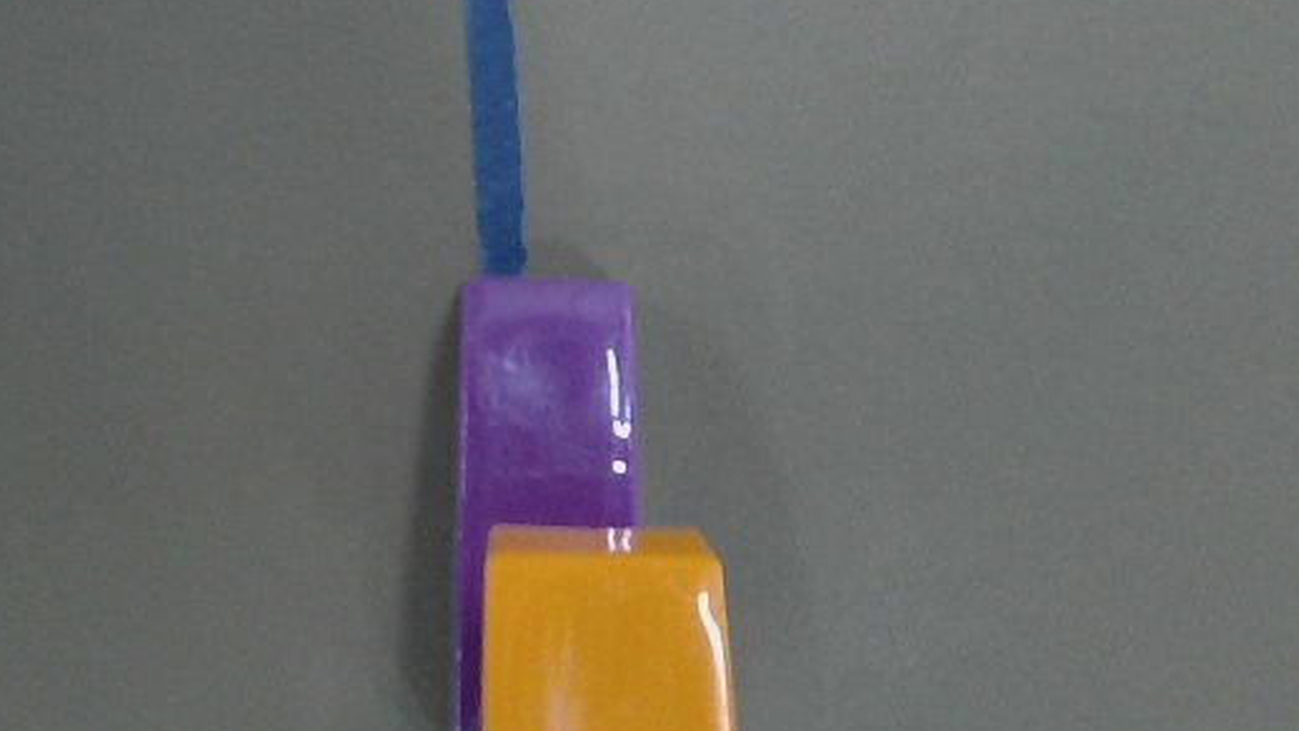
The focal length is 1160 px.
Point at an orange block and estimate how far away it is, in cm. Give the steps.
Location: (604, 692)
Endpoints: (484, 665), (729, 665)
Span in pixels = 729 − 484 = 245 px
Physical span ≈ 3.5 cm
Depth = focal length × physical span / span in pixels = 1160 × 3.5 / 245 = 16.6 cm
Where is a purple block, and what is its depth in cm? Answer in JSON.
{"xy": [549, 356], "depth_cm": 20.3}
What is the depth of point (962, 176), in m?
0.234
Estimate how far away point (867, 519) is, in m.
0.230
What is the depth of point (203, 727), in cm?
22.3
